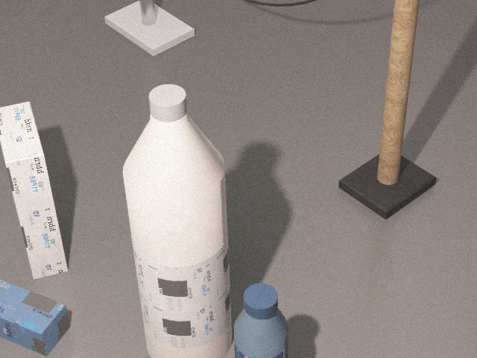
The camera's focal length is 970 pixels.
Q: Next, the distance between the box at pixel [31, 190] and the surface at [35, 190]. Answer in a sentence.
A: The Euclidean distance from the box at pixel [31, 190] to the surface at [35, 190] measures 0.4 cm.
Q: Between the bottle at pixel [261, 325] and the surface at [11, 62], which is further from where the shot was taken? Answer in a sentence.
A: Seen from the camera, of the surface at [11, 62] and the bottle at pixel [261, 325] the further one is the surface at [11, 62].
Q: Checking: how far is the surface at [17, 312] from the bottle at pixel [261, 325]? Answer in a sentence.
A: Taking depth into account, the surface at [17, 312] and the bottle at pixel [261, 325] are 27.4 cm apart.
